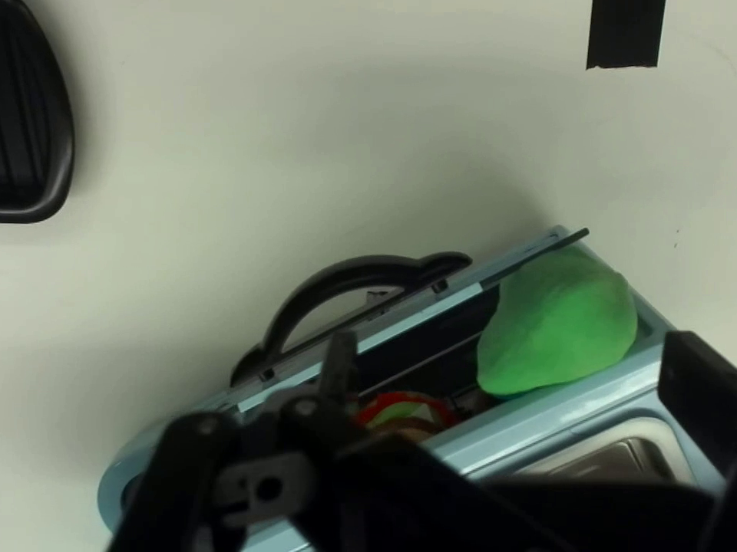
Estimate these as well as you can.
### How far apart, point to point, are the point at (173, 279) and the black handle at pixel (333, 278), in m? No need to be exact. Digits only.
0.22

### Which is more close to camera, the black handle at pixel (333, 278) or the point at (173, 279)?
black handle at pixel (333, 278)

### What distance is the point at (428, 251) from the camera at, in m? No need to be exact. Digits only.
0.43

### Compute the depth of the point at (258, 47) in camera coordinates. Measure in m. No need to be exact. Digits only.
0.38

